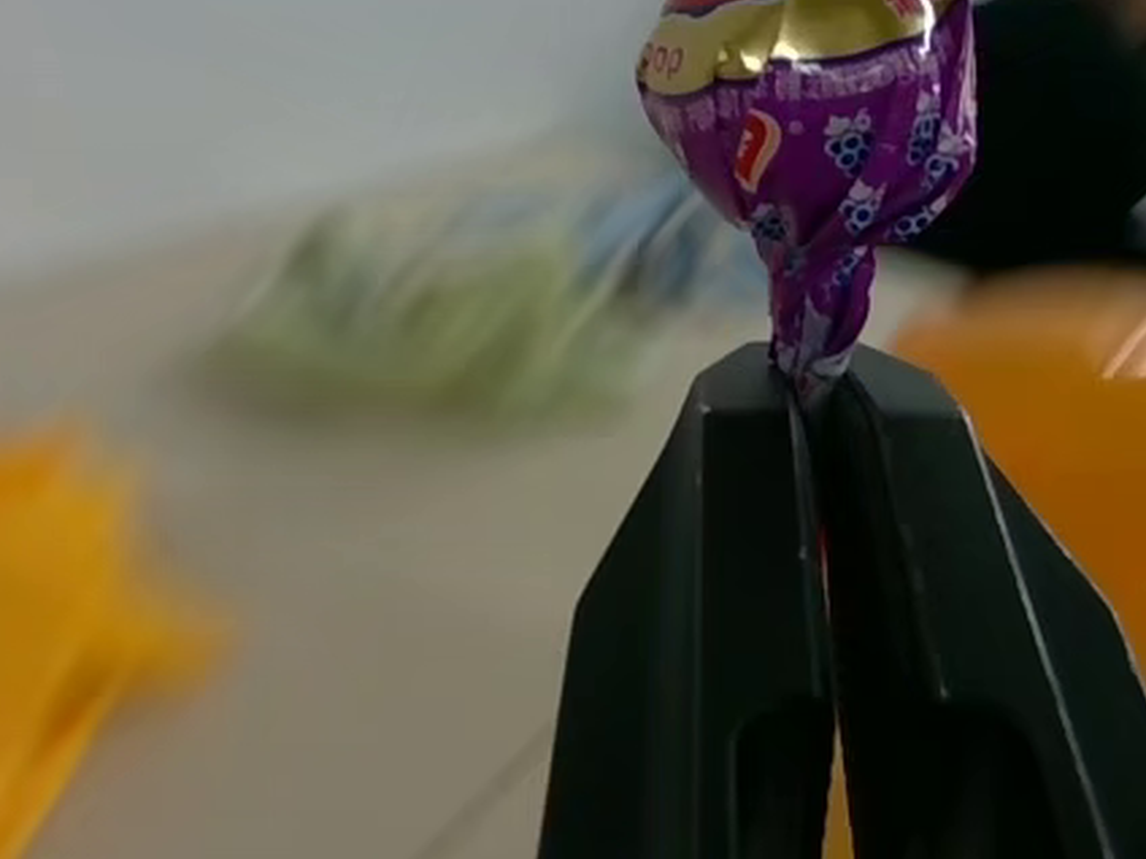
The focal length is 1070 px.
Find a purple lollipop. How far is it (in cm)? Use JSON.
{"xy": [806, 90], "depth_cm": 8.1}
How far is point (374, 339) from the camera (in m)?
0.460
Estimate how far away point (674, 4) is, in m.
0.091
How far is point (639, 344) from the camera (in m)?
0.499
